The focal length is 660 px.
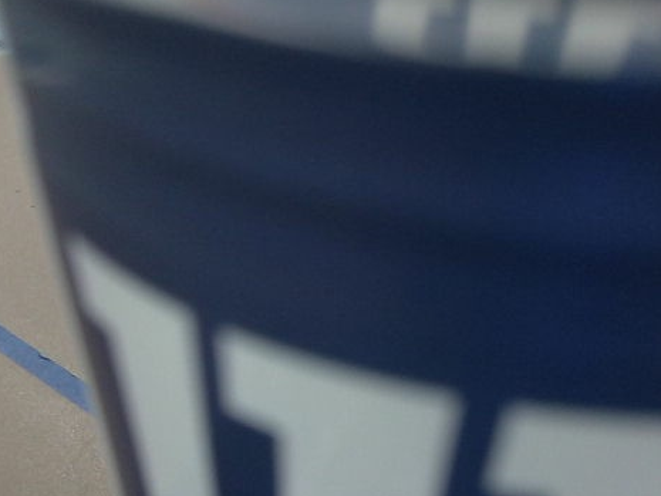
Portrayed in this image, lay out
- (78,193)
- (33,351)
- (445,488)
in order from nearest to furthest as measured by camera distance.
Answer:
(445,488) < (78,193) < (33,351)

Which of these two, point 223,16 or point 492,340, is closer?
point 492,340

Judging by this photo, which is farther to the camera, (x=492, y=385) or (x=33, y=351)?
(x=33, y=351)

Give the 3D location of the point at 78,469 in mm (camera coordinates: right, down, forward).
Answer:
(-94, 83, 241)

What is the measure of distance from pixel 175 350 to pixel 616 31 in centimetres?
15.3

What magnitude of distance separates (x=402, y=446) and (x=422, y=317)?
0.026 metres

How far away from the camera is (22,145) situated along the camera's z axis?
1.391 ft

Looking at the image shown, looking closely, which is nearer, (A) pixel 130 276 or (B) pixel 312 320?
(B) pixel 312 320

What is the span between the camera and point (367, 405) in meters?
0.130

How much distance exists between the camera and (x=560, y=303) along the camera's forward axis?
13.6cm

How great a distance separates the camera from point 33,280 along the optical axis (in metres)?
0.322

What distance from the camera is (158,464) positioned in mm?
151

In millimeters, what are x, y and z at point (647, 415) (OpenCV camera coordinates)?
(63, 33, 131)

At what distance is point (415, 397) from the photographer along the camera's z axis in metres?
0.130

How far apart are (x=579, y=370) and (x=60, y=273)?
0.266m

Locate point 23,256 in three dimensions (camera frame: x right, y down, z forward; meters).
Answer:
(-0.159, 0.004, 0.337)

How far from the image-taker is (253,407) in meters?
0.136

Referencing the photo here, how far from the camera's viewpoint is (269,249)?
147 mm

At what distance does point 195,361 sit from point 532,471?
0.242 feet

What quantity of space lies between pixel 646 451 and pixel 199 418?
92mm

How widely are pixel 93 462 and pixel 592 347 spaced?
0.622ft

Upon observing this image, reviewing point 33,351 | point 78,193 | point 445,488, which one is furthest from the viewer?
point 33,351

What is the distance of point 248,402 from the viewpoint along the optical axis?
137mm
